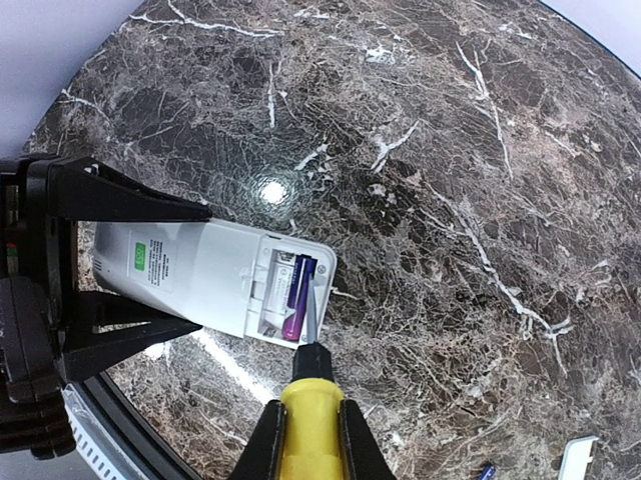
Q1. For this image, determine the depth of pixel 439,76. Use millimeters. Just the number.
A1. 314

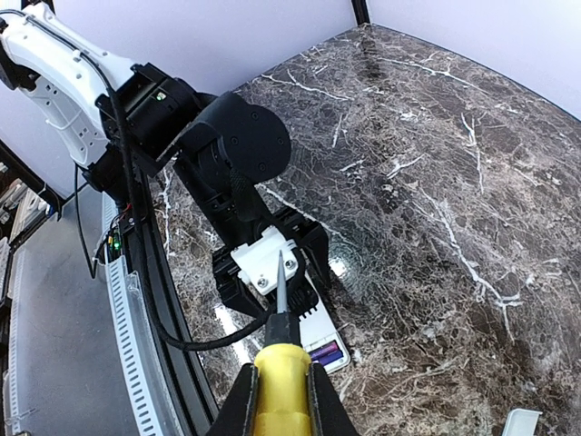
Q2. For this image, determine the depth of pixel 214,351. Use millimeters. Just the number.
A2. 355

